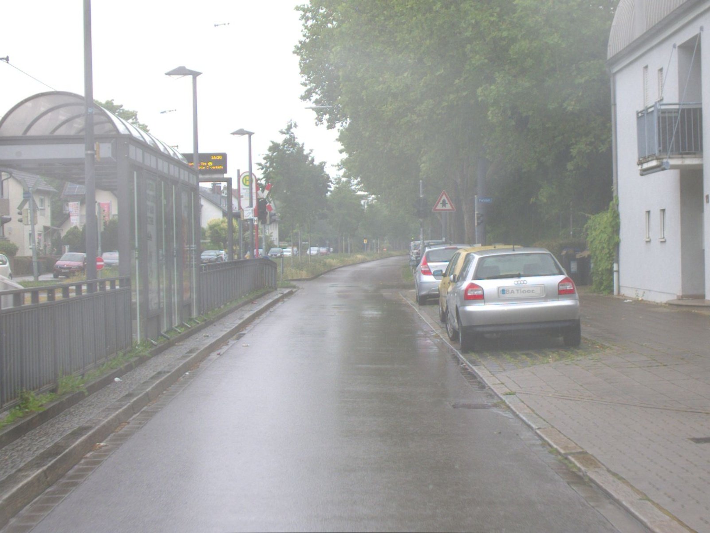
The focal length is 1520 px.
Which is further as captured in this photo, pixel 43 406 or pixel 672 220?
pixel 672 220

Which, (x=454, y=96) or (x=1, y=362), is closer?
(x=1, y=362)

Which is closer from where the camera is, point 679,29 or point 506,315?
point 506,315

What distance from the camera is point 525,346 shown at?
2230 centimetres

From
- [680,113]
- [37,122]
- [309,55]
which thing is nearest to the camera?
[37,122]

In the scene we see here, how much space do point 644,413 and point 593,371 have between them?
414cm

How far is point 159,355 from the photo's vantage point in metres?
17.9

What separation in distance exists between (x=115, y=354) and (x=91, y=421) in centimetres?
327

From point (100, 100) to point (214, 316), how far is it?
8673mm

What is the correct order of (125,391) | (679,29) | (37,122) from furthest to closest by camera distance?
(679,29)
(37,122)
(125,391)

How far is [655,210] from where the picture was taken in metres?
34.3

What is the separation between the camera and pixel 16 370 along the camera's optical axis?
11.0m

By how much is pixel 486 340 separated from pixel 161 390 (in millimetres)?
7244

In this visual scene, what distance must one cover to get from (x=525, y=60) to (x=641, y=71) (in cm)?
675

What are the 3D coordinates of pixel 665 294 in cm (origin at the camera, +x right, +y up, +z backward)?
(681, -61, -3341)

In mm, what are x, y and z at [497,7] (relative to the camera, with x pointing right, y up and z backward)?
(3989, 7173, -42514)

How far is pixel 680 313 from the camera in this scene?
27.9m

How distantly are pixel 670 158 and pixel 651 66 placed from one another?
6.80 m

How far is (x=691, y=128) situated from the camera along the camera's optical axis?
91.8 ft

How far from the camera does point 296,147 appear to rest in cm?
7310

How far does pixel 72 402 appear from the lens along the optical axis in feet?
41.5

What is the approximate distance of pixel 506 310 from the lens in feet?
68.4

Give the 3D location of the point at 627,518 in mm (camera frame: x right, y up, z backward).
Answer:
(1556, -1430, -8700)
